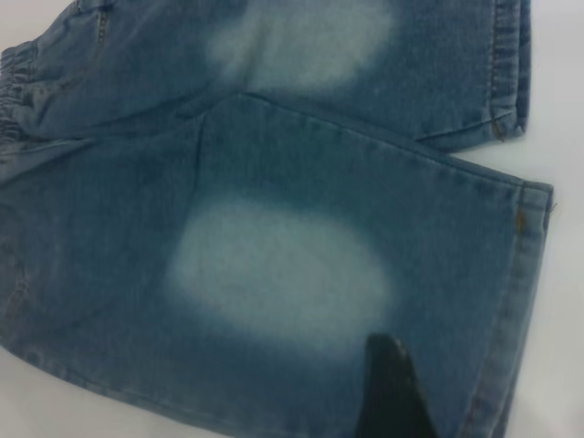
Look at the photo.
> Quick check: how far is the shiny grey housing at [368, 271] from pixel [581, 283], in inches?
Not in this picture.
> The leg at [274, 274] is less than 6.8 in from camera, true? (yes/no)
No.
